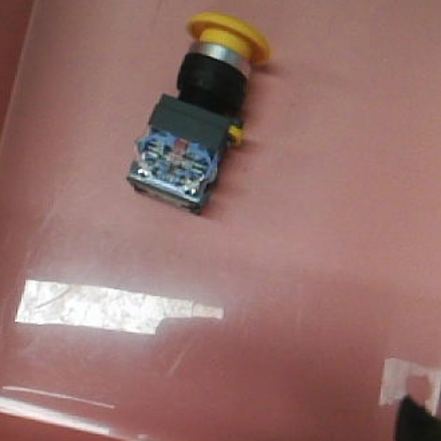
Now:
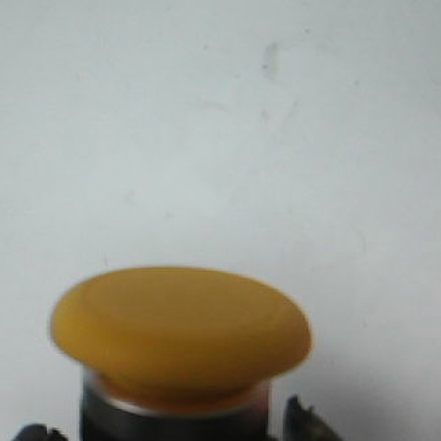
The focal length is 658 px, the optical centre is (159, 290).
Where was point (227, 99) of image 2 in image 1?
out of view
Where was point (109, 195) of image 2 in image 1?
out of view
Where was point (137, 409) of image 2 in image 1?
moved
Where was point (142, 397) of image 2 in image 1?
moved
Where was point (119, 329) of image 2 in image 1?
moved
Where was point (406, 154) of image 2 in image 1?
out of view
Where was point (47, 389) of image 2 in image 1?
out of view
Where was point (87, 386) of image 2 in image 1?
moved
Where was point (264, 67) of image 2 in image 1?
out of view
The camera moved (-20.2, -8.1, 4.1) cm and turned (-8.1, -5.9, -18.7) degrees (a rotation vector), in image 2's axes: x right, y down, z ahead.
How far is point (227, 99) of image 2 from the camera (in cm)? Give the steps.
Match in image 1: out of view, so can't triangulate
Depth ≈ 28.8 cm
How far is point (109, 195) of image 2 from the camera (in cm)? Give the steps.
Match in image 1: out of view, so can't triangulate
Depth ≈ 29.6 cm
